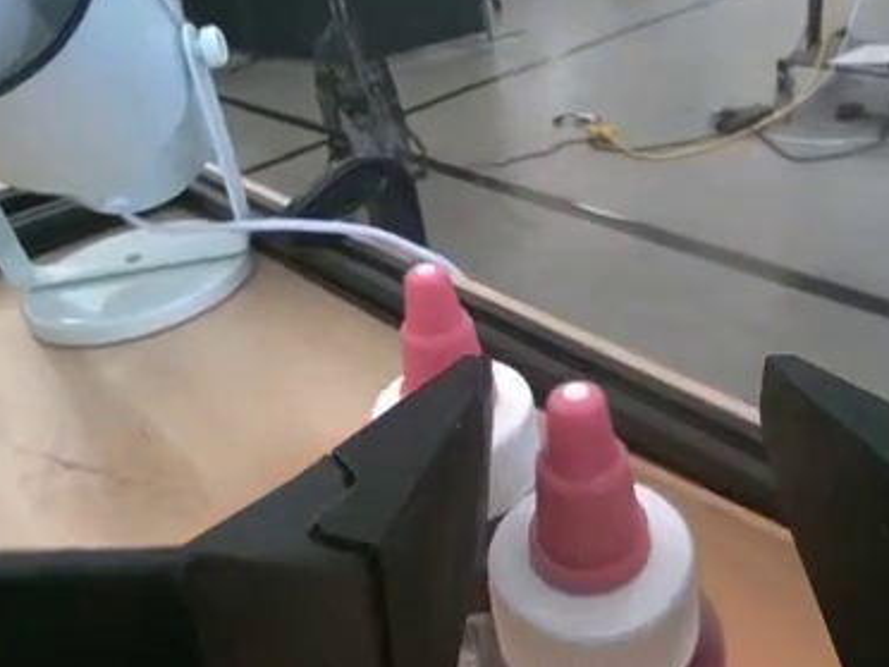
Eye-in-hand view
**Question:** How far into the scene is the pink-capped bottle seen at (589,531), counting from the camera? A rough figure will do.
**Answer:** roughly 9 centimetres

